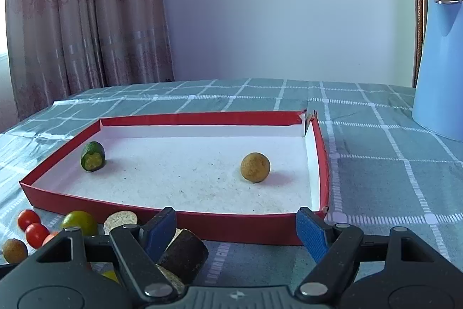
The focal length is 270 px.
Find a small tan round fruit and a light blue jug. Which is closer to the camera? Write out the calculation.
Small tan round fruit: pixel (256, 166), depth ≈ 25.4 cm
Light blue jug: pixel (452, 97), depth ≈ 29.7 cm
Comparison: 25.4 < 29.7
Closer: small tan round fruit
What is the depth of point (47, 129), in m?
0.465
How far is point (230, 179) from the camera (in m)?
0.271
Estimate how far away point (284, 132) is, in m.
0.341
